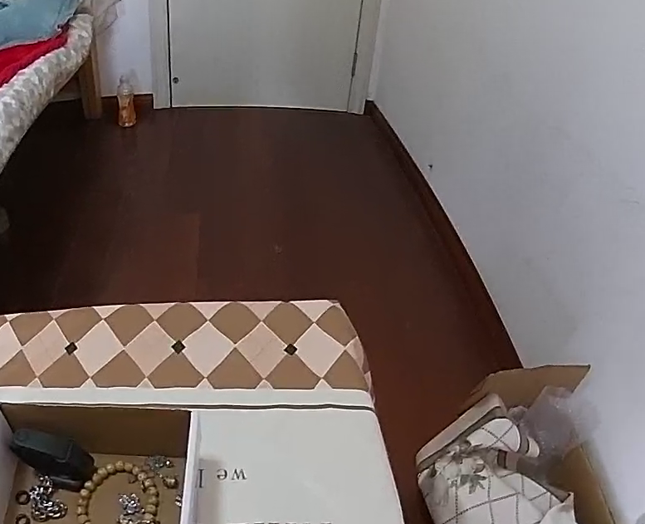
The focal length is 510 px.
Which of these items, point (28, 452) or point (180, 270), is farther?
point (180, 270)

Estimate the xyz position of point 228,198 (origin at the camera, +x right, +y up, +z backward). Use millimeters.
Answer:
(-290, 206, -1613)

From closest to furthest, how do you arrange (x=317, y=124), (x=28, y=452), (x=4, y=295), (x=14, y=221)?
(x=28, y=452) → (x=4, y=295) → (x=14, y=221) → (x=317, y=124)

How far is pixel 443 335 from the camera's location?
4.169 feet

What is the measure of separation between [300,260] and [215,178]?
511 mm

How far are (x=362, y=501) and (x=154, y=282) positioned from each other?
0.977 metres

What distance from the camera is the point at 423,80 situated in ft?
5.659

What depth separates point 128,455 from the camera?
41.4 cm

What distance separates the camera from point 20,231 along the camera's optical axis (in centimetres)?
137.7

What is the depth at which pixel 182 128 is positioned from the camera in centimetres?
201.5

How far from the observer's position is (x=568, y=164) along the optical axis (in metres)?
0.964

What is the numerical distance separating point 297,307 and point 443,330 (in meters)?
0.775

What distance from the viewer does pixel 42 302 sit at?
3.803 ft

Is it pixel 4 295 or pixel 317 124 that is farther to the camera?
pixel 317 124

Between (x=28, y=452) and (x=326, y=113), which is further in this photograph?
(x=326, y=113)

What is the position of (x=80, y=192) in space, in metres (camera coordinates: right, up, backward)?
(-0.786, 0.267, -1.574)

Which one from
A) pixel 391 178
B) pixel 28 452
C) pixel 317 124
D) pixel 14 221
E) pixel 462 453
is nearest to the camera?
pixel 28 452

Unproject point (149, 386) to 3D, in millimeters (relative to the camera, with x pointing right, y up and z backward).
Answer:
(-173, -121, -479)

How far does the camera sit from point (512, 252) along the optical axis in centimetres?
119.0

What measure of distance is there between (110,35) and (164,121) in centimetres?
46.7

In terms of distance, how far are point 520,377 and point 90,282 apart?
103.5cm

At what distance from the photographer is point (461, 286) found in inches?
56.89

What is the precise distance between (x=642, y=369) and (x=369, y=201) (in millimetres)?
1122
